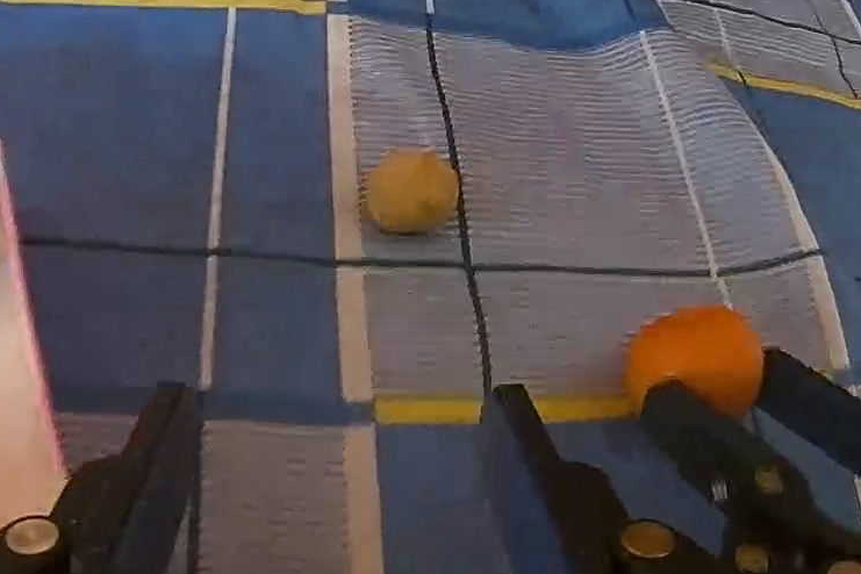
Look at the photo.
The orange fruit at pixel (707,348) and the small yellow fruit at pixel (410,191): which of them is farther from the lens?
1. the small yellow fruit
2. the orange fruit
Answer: 1.
